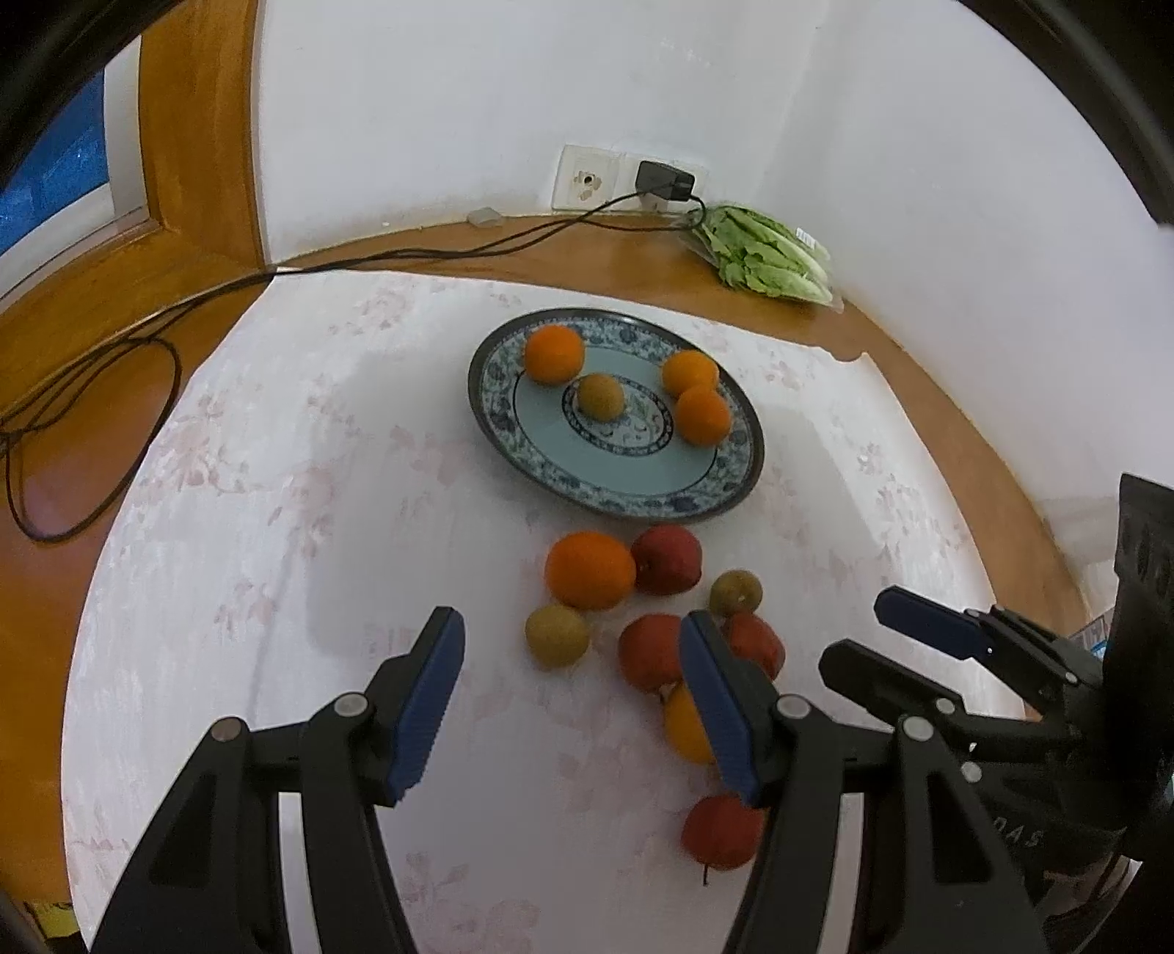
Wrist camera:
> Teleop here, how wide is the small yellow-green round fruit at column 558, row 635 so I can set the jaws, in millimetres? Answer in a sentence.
Width-wise, the small yellow-green round fruit at column 558, row 635 comes in at 25 mm.
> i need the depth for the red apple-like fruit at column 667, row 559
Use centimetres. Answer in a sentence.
Measured from the camera, the red apple-like fruit at column 667, row 559 is 18.3 cm away.
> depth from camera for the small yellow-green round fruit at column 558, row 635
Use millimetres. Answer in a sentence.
The camera sees the small yellow-green round fruit at column 558, row 635 at a depth of 161 mm.
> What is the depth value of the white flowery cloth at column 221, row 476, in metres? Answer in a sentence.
Along the camera's viewing axis, the white flowery cloth at column 221, row 476 is 0.181 m out.
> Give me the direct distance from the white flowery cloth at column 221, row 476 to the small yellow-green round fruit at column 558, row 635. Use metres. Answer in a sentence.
The distance of the white flowery cloth at column 221, row 476 from the small yellow-green round fruit at column 558, row 635 is about 0.187 m.
